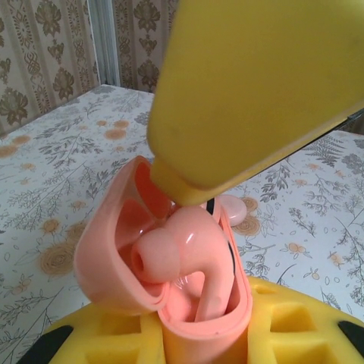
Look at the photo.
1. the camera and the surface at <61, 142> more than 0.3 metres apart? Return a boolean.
True
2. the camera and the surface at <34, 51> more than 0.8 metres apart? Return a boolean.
False
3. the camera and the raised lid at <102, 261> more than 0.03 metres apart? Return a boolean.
True
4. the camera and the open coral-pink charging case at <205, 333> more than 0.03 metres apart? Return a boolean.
True
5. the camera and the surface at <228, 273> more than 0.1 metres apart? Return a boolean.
False
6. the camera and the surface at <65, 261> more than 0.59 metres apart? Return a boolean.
False
